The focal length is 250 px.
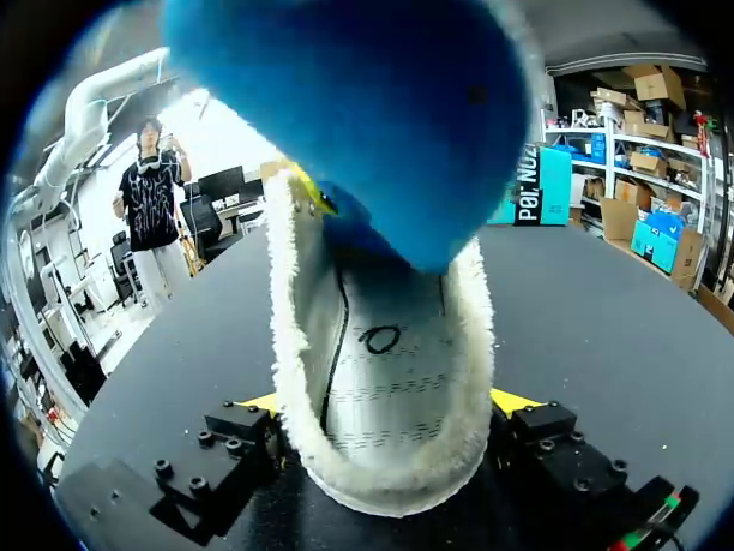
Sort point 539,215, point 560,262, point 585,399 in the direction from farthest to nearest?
point 539,215 → point 560,262 → point 585,399

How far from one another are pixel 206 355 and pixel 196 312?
9.6 cm

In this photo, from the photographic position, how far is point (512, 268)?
228mm

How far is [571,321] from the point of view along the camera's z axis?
13.7 centimetres

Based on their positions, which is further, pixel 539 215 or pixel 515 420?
pixel 539 215

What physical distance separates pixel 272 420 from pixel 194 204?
2578 millimetres

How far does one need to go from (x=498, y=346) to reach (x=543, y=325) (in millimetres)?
44

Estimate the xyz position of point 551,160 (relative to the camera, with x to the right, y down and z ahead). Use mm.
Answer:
(308, -209, 315)

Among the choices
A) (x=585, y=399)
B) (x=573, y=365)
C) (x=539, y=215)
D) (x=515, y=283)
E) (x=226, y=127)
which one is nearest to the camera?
(x=585, y=399)

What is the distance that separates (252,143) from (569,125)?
3971mm

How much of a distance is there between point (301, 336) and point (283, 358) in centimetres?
1.1

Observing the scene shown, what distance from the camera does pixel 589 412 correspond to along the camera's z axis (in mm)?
73

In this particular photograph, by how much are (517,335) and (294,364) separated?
0.446 ft

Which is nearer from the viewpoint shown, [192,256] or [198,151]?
[192,256]

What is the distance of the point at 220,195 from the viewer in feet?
8.005

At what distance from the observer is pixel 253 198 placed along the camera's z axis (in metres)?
2.695

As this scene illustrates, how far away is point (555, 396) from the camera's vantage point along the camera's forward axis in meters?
0.089

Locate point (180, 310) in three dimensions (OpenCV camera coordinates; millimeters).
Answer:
(-224, 35, 238)

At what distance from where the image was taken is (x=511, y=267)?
0.757ft

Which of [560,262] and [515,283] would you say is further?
[560,262]

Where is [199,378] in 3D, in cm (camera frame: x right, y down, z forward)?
(-11.7, 6.7, 13.5)

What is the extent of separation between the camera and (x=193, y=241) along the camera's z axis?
188.4 cm

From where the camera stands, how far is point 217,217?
2064 mm
